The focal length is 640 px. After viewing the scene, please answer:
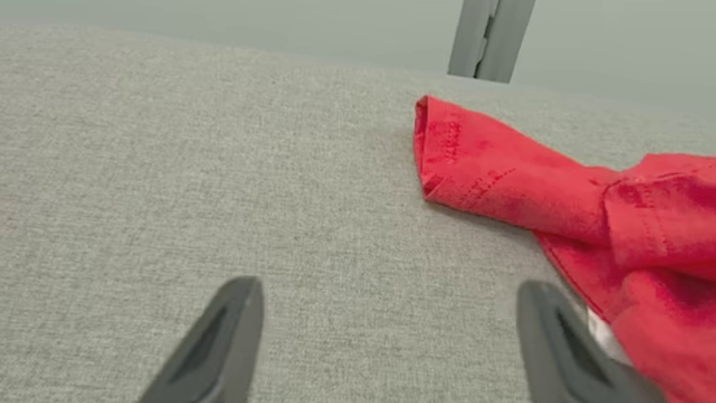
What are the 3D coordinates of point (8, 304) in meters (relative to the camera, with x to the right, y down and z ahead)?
(-0.112, 0.033, 0.203)

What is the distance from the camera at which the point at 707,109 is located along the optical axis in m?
0.769

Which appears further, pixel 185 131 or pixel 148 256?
pixel 185 131

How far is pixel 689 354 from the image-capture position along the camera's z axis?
0.178 meters

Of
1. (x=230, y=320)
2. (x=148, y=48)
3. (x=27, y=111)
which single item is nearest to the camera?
(x=230, y=320)

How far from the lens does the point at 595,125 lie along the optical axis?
1.257ft

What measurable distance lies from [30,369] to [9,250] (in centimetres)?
5.7

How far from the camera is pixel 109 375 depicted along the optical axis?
0.187 metres

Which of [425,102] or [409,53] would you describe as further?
[409,53]

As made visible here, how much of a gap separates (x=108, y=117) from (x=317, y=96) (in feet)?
0.362

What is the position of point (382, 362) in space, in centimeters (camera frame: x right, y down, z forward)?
(0.8, 5.2, 20.4)

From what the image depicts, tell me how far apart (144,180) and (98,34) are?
18.4 cm

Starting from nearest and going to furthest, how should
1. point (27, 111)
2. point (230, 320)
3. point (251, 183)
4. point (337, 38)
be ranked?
point (230, 320), point (251, 183), point (27, 111), point (337, 38)

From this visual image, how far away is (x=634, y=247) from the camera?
0.219m

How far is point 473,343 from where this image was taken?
21.5 cm

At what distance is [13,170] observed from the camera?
0.260 metres

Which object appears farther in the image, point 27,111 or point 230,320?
point 27,111

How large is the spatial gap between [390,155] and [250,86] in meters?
0.098

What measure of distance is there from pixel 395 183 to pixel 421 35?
46.1 centimetres

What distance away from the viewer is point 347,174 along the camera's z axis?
289mm

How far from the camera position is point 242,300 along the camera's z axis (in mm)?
96

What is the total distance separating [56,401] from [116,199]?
0.095 meters

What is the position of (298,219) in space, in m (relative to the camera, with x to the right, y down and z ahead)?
(-0.024, 0.007, 0.258)
